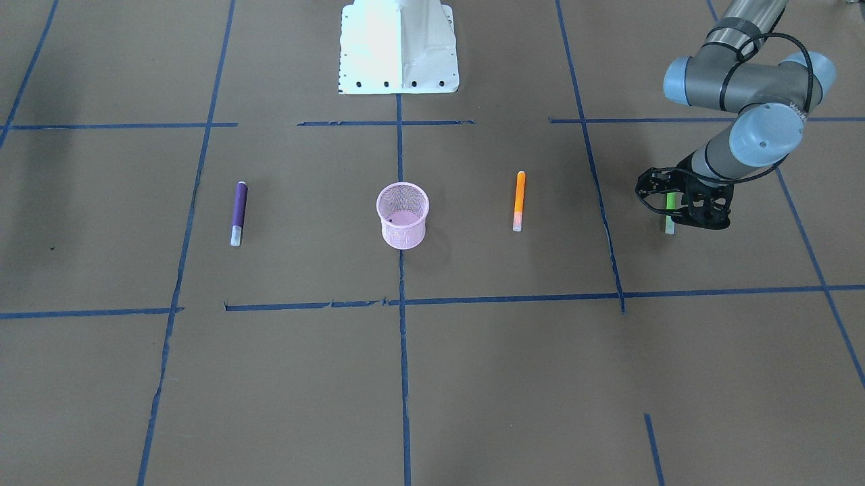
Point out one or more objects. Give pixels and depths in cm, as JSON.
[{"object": "orange highlighter pen", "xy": [520, 201], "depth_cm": 92.1}, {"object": "purple highlighter pen", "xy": [241, 194], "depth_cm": 89.9}]
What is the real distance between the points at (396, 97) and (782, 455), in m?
0.966
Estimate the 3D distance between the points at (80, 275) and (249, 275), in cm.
29.6
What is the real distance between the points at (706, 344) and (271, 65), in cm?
105.0
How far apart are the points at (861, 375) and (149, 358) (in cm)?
121.9
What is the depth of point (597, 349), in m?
0.816
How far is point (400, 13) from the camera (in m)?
0.914
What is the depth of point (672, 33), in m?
1.140
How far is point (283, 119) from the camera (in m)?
0.985
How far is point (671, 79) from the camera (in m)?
0.775
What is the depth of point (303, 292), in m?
0.833
